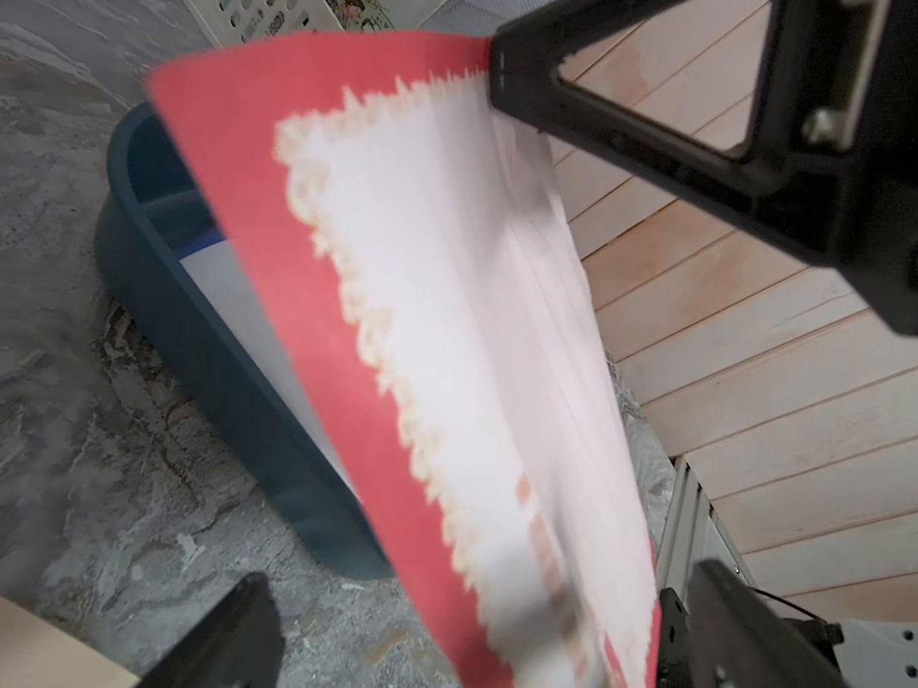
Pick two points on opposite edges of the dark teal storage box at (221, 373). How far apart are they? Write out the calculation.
True span ≈ 18.5 cm
Endpoints: (108, 150), (315, 557)
Span in the image = √((315 − 108)² + (557 − 150)²) = 457 px
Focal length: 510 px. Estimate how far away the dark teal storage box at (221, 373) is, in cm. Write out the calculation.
Depth = focal length × true span / span in the image = 510 × 18.5 / 457 = 20.6 cm
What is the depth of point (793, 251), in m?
0.10
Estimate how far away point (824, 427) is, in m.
0.59
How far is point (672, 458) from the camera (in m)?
0.67
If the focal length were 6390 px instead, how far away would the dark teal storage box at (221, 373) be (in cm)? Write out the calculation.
Depth = focal length × true span / span in the image = 6390 × 18.5 / 457 = 258.7 cm
